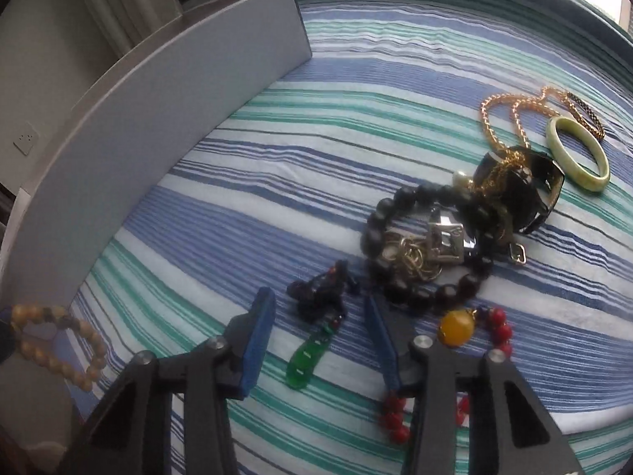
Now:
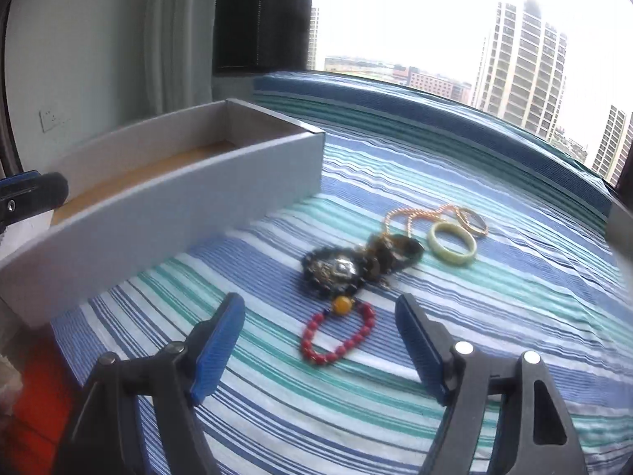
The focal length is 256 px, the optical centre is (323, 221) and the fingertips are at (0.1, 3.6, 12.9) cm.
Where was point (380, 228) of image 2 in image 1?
[481, 133]
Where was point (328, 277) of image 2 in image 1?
[421, 269]
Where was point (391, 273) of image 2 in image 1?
[527, 230]
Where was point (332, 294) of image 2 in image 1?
[433, 303]
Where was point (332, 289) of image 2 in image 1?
[432, 294]
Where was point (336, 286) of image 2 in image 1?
[439, 286]
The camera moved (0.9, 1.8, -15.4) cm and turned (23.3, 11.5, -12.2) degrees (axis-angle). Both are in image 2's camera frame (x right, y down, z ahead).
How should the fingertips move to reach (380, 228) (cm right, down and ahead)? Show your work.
Same point in image 1: (481, 133)
Lens distortion: too large to triangulate
Depth by eye ≈ 34.2 cm
Right of the camera ≈ 7.8 cm
Down from the camera ≈ 0.9 cm
Offset = (right, down, depth) - fingertips = (7.8, 0.9, 34.2) - (0.1, 3.6, 12.9) = (7.7, -2.7, 21.3) cm
Between the fingers? no
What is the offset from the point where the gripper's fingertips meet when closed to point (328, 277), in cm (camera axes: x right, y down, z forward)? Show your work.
Same point in image 1: (421, 269)
Lens distortion: small
Without the rotation = (421, 269) rotated by (-23.3, -11.5, 12.2) degrees = (352, 404)
Parallax in y = 404 - 277 = 127 px
Pixels from centre = 404 - 221 = 183 px
Depth = (focal length * move down - pixels from centre * move ahead) / parallax = (256 * 1.8 - 183 * (-15.4)) / 127 = (460.8 - (-2818.2)) / 127 = 3279 / 127 = 25.8 cm
Right of the camera ≈ 0.5 cm
Down from the camera ≈ 5.8 cm
Offset = (right, down, depth) - fingertips = (0.5, 5.8, 25.8) - (0.1, 3.6, 12.9) = (0.4, 2.2, 12.9) cm
Between the fingers? no
